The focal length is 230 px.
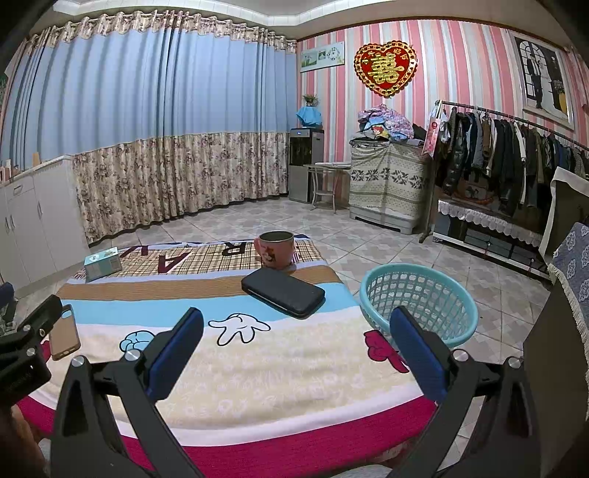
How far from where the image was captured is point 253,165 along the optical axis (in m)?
2.88

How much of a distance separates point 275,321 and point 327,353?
4.18 inches

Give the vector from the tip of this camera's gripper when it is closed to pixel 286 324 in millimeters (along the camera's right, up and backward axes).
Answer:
(-15, -98, -219)

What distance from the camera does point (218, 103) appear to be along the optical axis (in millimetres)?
2254

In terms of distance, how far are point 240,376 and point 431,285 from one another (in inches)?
17.64

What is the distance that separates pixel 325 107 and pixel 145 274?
307.9 cm

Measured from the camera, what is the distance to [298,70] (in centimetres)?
277.3

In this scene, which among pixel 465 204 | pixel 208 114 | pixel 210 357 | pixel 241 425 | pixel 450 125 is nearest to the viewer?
pixel 241 425

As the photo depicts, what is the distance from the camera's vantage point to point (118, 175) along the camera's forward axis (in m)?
1.72

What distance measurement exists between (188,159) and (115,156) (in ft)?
2.88

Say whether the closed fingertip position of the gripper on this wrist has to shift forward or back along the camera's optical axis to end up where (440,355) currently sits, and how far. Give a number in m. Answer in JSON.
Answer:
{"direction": "back", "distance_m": 0.066}

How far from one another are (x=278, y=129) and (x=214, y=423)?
328.1 centimetres

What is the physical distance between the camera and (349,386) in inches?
9.26

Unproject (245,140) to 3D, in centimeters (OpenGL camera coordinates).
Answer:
(-64.2, 130.1, -268.6)

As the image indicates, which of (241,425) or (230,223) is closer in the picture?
(241,425)

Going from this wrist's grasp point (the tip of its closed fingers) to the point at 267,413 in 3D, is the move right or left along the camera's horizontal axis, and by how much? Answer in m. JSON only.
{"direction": "left", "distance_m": 0.032}

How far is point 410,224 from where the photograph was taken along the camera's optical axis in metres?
2.01

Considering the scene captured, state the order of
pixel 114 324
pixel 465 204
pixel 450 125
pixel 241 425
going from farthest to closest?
pixel 465 204, pixel 450 125, pixel 114 324, pixel 241 425

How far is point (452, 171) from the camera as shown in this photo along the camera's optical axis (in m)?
1.48

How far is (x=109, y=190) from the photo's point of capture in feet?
5.55

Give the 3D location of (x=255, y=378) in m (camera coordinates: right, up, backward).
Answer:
(-0.051, -0.174, -0.247)

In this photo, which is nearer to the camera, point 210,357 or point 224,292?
point 210,357

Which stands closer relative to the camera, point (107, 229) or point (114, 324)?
point (114, 324)

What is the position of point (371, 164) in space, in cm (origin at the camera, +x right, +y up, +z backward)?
(75.9, 76.9, -208.6)

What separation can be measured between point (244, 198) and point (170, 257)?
2.54 m

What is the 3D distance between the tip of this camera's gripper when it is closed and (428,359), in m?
0.08

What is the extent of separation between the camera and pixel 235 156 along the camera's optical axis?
8.790ft
